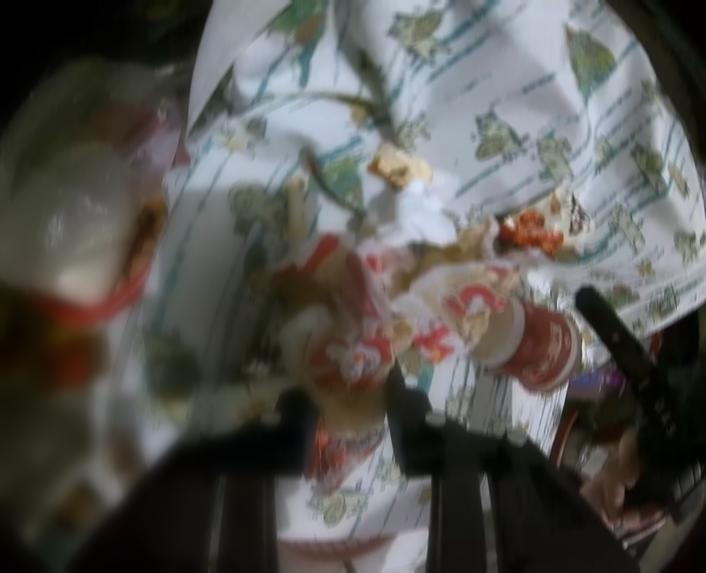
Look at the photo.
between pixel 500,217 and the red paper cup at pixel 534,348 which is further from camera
pixel 500,217
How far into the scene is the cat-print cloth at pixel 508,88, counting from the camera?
approximately 12 cm
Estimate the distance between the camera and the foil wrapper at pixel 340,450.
approximately 16 cm
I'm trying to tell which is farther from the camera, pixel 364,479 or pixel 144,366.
pixel 364,479
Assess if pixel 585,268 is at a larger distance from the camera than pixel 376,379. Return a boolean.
true
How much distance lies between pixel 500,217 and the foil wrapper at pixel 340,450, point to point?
approximately 24 cm
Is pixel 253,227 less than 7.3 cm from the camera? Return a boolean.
false
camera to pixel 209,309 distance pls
approximately 14 cm
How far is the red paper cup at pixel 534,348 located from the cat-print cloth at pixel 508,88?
approximately 19 cm
